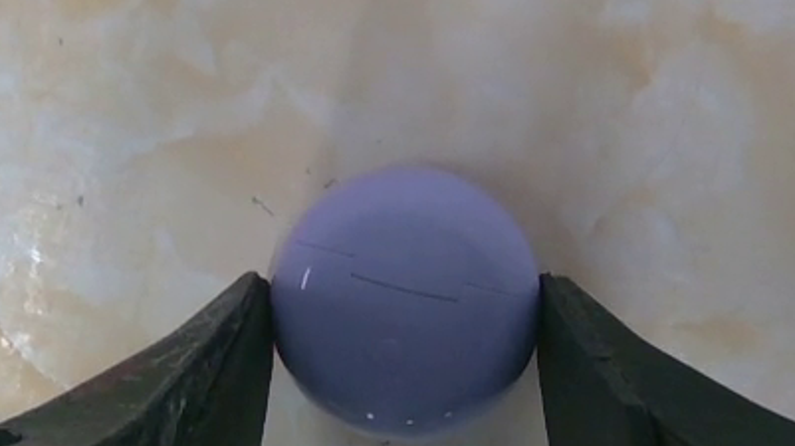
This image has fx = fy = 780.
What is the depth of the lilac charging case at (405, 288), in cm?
13.6
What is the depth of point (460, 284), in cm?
13.3
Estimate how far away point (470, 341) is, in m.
0.132
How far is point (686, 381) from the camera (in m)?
0.093
